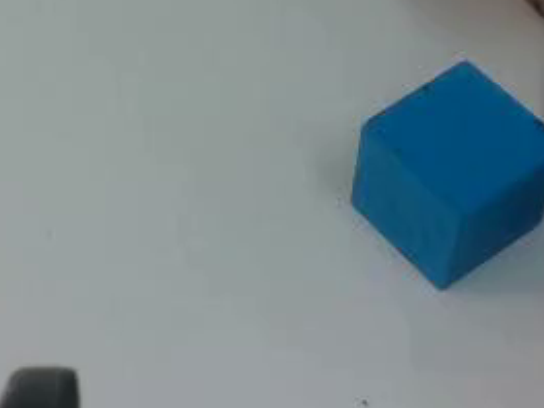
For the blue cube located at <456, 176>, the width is 0.07m.
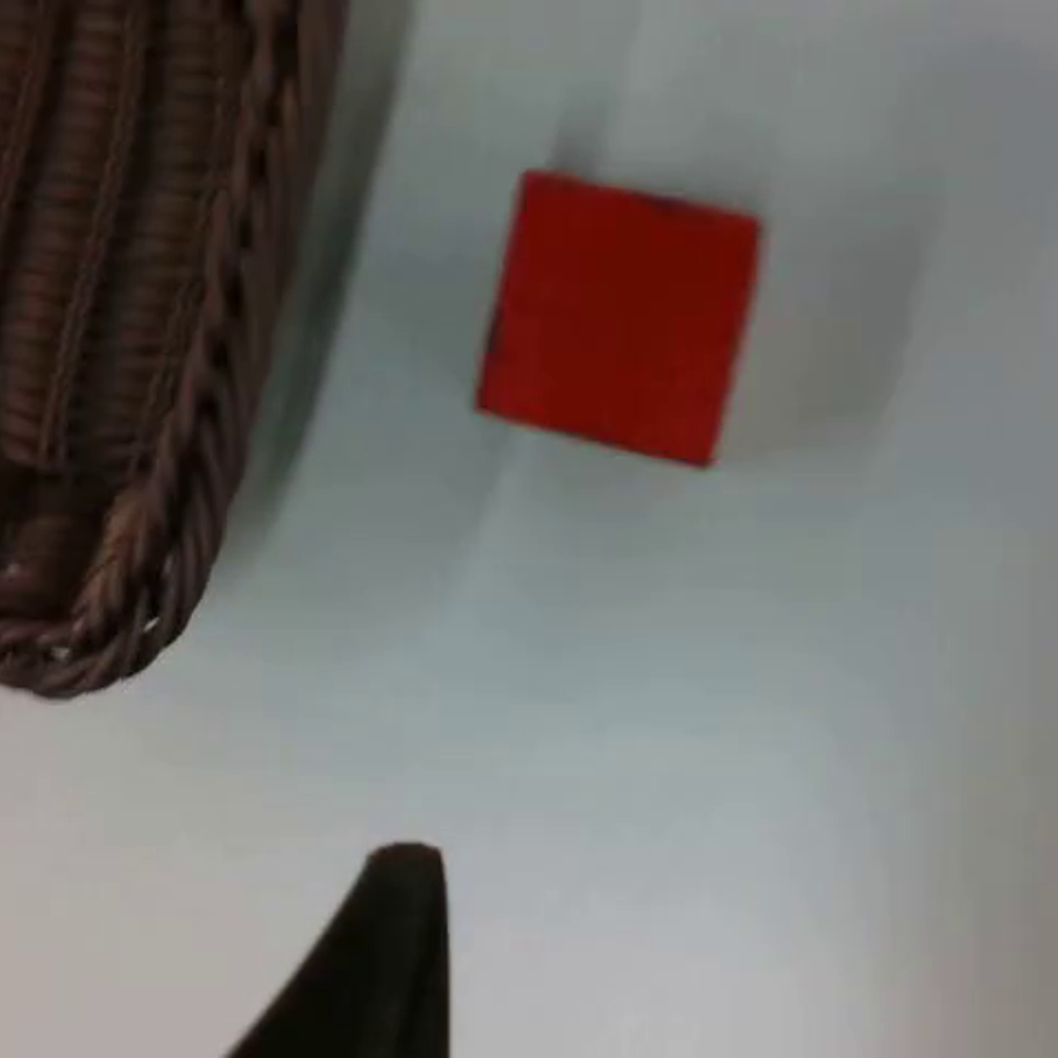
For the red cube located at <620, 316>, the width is 0.05m.
